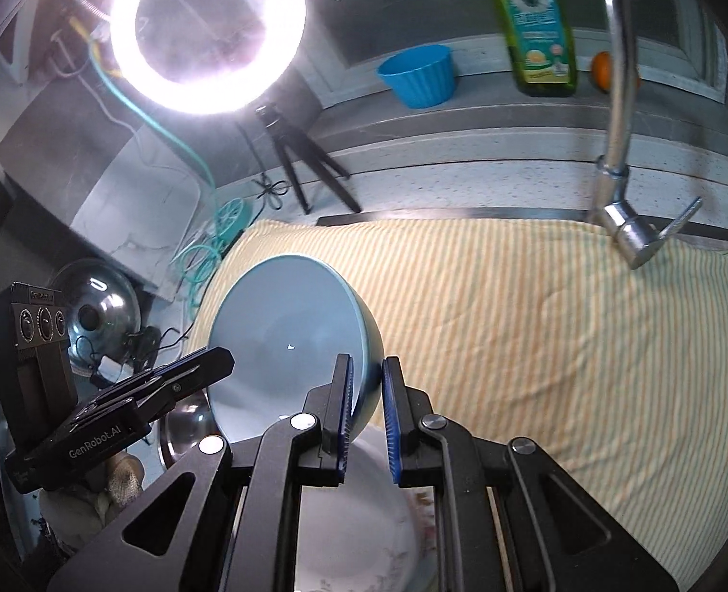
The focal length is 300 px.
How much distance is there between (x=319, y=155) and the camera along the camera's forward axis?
0.420 metres

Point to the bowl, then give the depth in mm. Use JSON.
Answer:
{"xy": [284, 340], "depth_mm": 164}

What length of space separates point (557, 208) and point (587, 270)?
0.110 metres

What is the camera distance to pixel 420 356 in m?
0.256

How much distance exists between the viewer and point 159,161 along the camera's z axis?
52.5cm

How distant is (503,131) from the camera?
1.045 ft

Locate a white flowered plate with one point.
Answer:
(361, 557)

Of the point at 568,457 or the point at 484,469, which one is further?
the point at 568,457

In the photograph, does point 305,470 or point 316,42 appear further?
point 316,42

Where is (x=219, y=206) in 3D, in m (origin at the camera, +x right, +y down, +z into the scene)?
(-0.382, -0.234, 0.691)

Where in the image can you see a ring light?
[203, 47]

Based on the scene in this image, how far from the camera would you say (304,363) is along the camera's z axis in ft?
0.516

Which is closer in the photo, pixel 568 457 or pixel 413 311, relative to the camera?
pixel 568 457

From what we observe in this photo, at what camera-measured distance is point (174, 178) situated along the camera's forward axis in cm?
57.5

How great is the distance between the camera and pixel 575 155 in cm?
29.0

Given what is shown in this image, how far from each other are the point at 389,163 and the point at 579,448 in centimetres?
44.8

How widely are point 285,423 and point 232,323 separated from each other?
0.108 m

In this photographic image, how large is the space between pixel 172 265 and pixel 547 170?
2.506 feet

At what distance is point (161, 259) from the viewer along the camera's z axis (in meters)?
0.576

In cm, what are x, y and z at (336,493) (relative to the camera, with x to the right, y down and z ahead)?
(-2.3, 17.2, 21.5)
